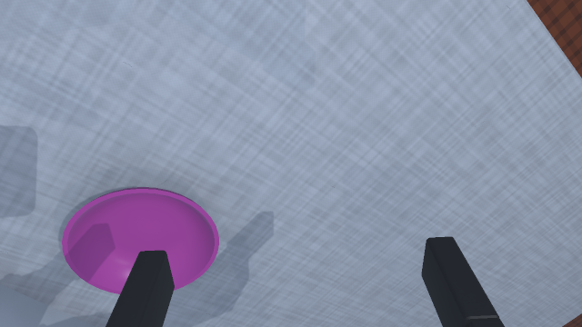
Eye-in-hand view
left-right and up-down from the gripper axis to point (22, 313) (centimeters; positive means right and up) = -18.5, -11.7
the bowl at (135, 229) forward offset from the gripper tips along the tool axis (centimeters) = 10.3
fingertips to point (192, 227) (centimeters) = 14.4
